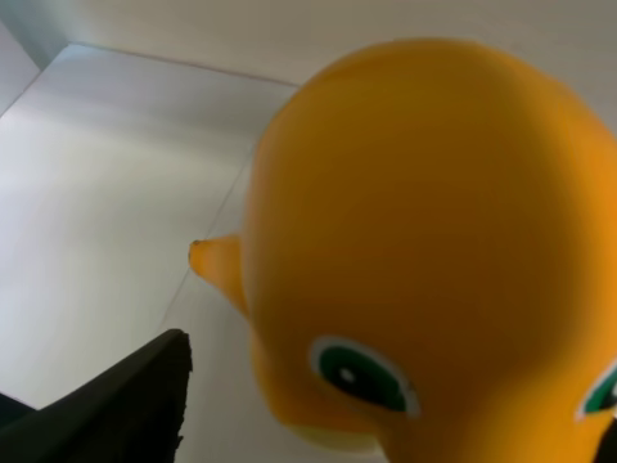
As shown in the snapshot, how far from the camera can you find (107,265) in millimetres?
188

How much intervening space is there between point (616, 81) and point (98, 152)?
0.244 m

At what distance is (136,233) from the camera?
0.639ft

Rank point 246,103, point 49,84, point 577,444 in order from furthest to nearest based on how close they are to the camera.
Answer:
1. point 49,84
2. point 246,103
3. point 577,444

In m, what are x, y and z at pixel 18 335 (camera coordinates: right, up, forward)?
(-0.124, -0.044, 0.175)

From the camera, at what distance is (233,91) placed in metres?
0.234

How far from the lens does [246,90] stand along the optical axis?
0.767ft

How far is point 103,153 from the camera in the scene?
22.1 centimetres

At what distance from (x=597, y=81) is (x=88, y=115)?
25.3cm

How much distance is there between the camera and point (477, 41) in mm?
174

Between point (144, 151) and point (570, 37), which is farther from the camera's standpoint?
point (144, 151)

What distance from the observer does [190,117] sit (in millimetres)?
228

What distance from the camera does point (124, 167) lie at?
215 mm

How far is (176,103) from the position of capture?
0.234m

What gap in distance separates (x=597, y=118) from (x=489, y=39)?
61mm

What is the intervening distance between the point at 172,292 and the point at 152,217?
42mm

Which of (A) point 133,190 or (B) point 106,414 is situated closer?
(B) point 106,414

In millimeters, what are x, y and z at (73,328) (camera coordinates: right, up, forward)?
(-100, -41, 174)

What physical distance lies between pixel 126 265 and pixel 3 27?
0.164m

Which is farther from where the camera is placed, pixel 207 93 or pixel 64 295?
pixel 207 93

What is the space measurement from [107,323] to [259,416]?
7.6cm

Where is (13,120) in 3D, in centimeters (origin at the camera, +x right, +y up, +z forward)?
(-17.3, 6.5, 23.9)

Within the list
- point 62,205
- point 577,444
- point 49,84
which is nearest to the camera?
point 577,444
